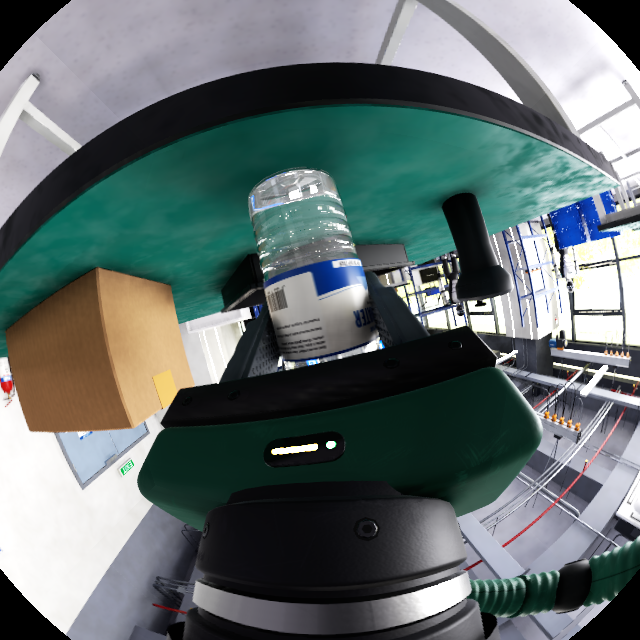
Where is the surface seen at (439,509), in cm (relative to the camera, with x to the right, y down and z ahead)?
(2.2, 3.6, 3.2)

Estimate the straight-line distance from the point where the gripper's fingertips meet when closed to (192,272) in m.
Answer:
0.193

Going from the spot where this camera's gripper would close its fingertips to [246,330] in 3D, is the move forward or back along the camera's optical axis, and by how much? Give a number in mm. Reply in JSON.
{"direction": "back", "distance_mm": 43}

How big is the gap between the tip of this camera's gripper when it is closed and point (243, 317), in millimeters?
2879

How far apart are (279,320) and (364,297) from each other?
0.165ft

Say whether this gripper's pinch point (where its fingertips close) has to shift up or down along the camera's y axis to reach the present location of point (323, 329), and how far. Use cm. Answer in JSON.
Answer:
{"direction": "down", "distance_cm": 2.1}

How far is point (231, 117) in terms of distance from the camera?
2.94 inches

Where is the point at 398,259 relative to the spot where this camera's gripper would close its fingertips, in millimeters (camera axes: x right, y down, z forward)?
(143, -95, 240)

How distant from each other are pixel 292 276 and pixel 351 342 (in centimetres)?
4.7

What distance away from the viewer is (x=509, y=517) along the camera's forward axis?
1843 millimetres

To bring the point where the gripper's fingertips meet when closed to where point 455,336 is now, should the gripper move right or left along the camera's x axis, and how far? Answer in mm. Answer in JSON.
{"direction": "right", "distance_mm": 41}

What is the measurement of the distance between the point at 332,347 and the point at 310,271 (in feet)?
0.135

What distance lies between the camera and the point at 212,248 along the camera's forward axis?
22.2cm

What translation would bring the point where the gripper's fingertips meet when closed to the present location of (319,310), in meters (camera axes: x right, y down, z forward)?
(-0.002, 0.011, -0.059)

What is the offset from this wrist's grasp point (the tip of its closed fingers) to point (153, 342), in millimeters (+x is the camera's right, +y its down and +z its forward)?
(-184, 41, 39)

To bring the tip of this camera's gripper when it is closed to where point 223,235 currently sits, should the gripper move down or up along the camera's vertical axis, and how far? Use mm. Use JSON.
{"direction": "up", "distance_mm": 60}

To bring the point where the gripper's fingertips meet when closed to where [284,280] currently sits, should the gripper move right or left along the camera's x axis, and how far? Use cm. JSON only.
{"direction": "left", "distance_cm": 2.1}

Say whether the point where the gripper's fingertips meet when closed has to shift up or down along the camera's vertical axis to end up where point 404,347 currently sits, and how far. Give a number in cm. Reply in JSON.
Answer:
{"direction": "down", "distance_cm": 2.5}

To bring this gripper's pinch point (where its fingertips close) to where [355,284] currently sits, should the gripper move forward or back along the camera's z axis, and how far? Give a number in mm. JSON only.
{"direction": "back", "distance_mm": 52}

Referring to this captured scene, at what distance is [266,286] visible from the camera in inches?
5.58
